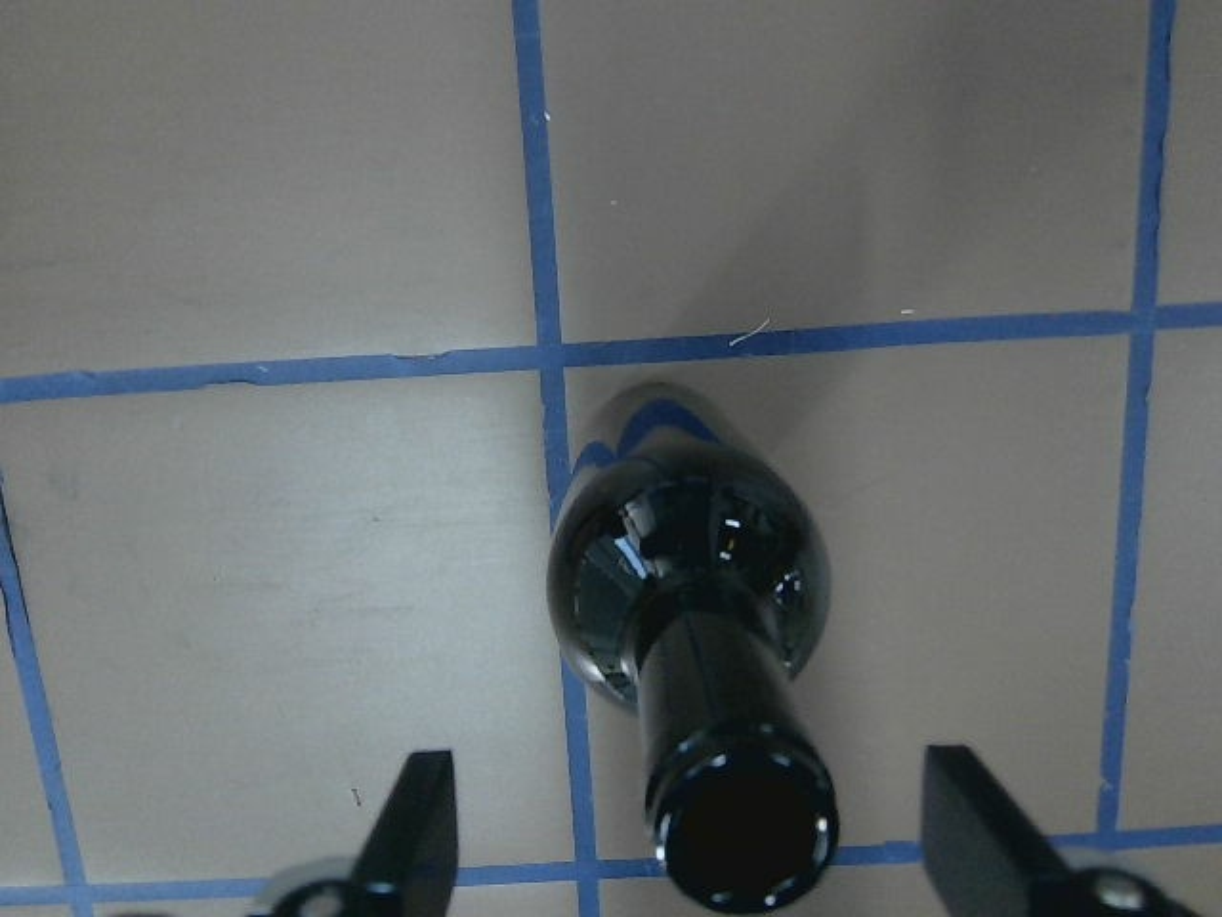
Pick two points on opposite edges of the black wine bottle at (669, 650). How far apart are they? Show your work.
Physical span ≈ 6.3 cm
Opposite edges: (564, 654), (814, 645)
Apparent span = √((814 − 564)² + (654 − 645)²) = 250 px
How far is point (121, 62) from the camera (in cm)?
33.7
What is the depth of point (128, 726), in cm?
39.6
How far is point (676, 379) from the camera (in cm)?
36.2
